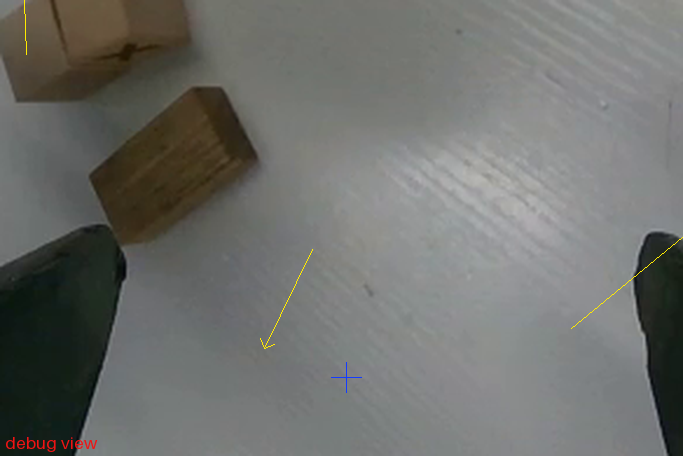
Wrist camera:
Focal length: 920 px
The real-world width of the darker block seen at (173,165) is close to 0.03 metres.
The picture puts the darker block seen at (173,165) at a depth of 0.31 metres.
